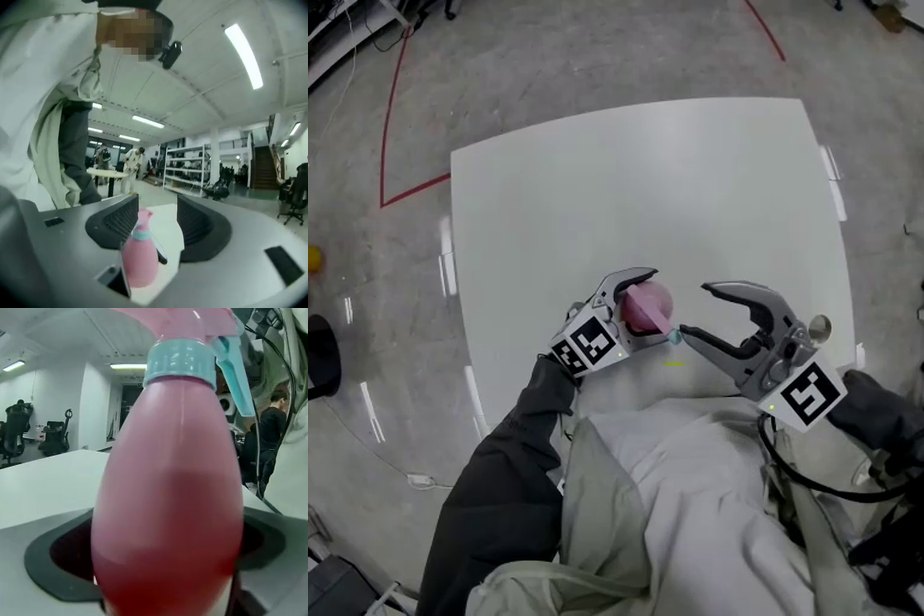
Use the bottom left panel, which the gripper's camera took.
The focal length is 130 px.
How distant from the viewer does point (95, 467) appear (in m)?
0.49

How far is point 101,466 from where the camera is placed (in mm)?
516

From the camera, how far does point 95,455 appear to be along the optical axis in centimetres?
69.1

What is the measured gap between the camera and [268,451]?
86.6 centimetres

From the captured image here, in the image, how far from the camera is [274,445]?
2.727 feet

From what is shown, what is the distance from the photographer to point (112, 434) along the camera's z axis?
4.25 metres

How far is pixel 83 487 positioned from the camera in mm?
324

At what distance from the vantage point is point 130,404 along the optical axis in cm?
418.1
